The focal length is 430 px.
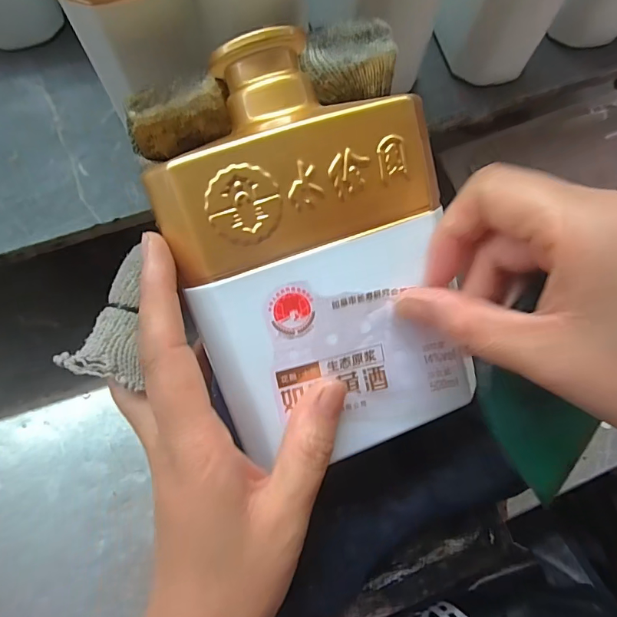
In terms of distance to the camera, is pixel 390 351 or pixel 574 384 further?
pixel 390 351

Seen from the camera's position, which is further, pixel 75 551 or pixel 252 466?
pixel 75 551

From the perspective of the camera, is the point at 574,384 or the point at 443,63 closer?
the point at 574,384

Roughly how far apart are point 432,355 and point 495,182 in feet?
0.235

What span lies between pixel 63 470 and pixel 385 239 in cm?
29.5

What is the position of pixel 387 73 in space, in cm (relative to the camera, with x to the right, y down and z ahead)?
(3.4, -10.3, 18.8)

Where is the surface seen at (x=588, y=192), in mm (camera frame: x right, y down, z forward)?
(85, -35, 130)

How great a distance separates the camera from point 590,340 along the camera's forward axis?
134 mm

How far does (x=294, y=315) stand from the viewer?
168mm

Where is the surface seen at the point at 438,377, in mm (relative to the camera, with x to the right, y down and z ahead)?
(54, 29, 179)

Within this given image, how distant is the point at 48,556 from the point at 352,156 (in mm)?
323

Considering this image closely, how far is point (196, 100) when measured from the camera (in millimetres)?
173

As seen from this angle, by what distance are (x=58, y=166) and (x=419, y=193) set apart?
0.209 metres

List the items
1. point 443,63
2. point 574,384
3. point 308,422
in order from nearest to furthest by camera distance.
point 574,384, point 308,422, point 443,63

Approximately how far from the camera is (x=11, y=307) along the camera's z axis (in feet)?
1.135

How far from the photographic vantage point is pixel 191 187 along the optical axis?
0.492ft

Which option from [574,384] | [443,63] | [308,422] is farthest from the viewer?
[443,63]

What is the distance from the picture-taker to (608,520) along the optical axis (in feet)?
2.580

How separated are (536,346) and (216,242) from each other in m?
0.116

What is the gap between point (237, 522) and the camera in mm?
153

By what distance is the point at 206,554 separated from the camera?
151 millimetres

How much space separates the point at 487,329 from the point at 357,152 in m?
0.080

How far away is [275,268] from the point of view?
16.3 centimetres
